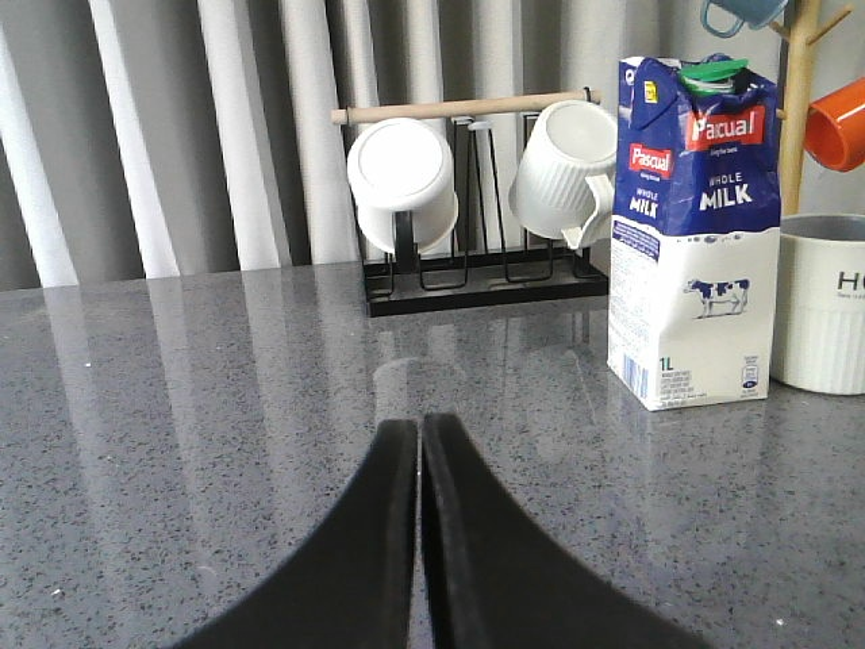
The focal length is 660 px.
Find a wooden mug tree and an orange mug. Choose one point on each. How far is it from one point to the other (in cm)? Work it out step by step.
Wooden mug tree: at (806, 30), depth ≈ 62.8 cm
Orange mug: at (835, 118), depth ≈ 63.1 cm
Offset in the image plane ≈ 8.7 cm
Depth offset = 63.1 − 62.8 = 0.3 cm
Distance = √(offset in the image plane² + depth offset²) = √(8.7² + 0.3²) = 8.7 cm
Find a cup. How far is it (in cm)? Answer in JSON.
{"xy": [818, 348], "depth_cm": 38.8}
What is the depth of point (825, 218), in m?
0.43
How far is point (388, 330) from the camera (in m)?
0.55
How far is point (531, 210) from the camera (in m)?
0.58
